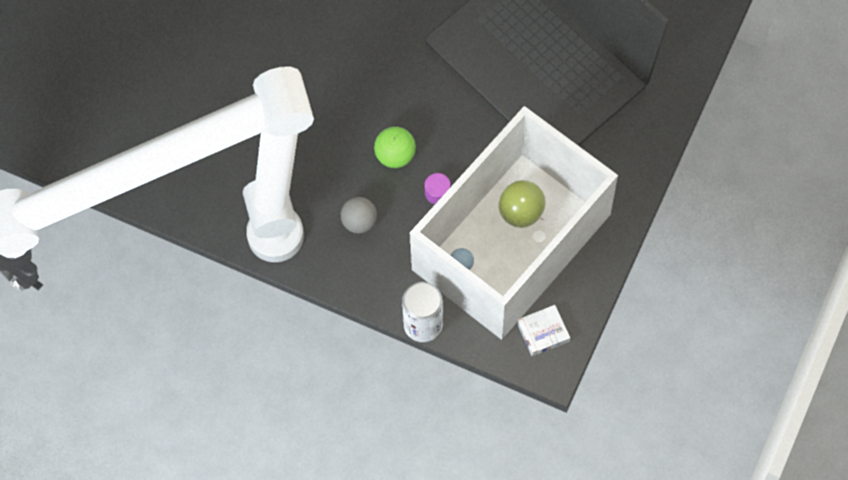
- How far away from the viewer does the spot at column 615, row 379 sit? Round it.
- 4.3 m
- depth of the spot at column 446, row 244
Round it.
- 3.6 m
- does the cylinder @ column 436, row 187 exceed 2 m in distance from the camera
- yes
